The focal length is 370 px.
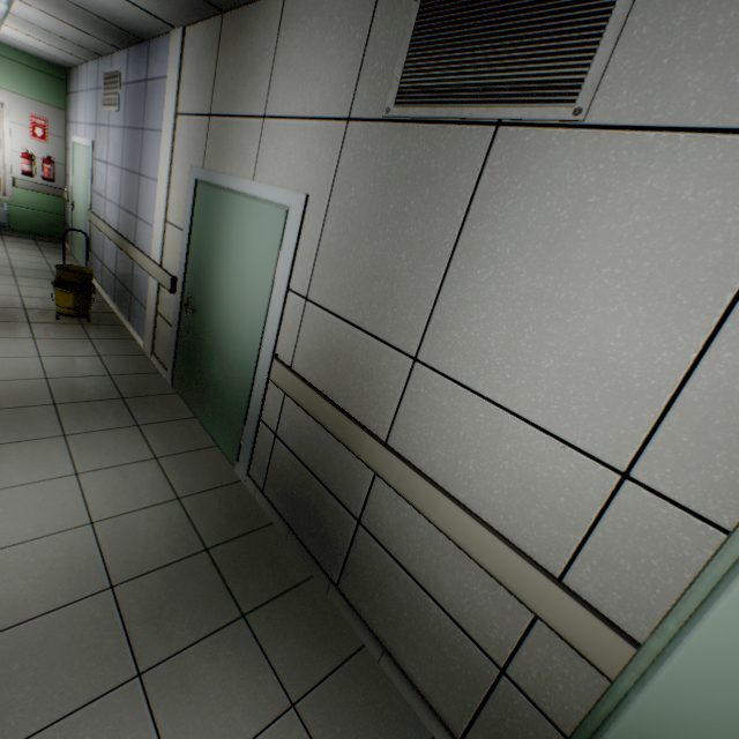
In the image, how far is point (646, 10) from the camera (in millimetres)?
1111

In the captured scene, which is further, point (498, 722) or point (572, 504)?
point (498, 722)

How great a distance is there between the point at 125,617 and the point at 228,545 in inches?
24.9

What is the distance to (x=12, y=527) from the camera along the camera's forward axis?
2107 millimetres

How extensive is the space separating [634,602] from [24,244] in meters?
10.3

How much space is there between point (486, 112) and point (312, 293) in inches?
50.3

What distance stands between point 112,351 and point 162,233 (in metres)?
1.52

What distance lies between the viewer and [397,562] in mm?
1900

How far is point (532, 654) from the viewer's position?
1.44m

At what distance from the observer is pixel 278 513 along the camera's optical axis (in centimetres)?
264

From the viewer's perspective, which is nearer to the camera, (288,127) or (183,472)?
(288,127)

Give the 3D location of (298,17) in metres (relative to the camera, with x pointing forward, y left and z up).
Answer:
(2.24, 0.43, 2.13)

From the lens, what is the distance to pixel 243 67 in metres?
2.71

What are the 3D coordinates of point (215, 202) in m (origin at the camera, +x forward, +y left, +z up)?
(3.09, 1.29, 1.39)

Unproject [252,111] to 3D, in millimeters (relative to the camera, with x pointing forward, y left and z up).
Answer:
(2648, 840, 1850)

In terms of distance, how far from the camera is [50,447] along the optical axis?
2.73 m

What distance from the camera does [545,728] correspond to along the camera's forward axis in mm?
1421

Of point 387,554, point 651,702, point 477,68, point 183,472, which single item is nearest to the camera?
point 651,702

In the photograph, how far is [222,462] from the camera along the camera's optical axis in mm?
3113

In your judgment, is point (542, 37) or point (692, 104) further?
point (542, 37)

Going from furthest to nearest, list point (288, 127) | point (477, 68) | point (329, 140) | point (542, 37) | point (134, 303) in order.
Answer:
1. point (134, 303)
2. point (288, 127)
3. point (329, 140)
4. point (477, 68)
5. point (542, 37)

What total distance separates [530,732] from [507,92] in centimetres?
248

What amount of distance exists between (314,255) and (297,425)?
3.58ft
